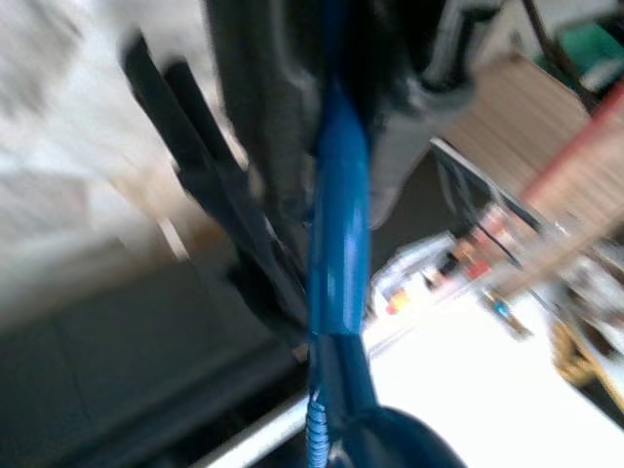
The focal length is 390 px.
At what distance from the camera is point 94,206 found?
0.937 meters

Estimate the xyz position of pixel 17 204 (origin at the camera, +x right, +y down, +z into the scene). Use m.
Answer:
(-0.652, -0.076, 0.863)

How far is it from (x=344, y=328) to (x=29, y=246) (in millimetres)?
1078

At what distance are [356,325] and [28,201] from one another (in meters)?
1.028

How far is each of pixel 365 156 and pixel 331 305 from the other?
0.027 meters

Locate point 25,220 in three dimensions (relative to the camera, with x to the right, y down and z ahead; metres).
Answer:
(-0.649, -0.040, 0.886)

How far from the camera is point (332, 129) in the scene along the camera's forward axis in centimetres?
6.2

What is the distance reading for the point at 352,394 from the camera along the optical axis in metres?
0.069

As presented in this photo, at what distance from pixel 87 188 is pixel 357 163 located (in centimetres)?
100.2

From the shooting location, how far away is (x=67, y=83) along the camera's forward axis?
2.578 feet

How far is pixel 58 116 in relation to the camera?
0.813 meters

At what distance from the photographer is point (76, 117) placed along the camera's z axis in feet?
2.708

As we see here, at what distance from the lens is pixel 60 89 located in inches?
30.96

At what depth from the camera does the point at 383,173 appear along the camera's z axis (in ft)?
0.224

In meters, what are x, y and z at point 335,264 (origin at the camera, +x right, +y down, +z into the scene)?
(0.005, 0.004, 0.067)

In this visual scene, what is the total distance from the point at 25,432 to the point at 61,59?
78.2 centimetres

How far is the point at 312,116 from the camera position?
63 millimetres
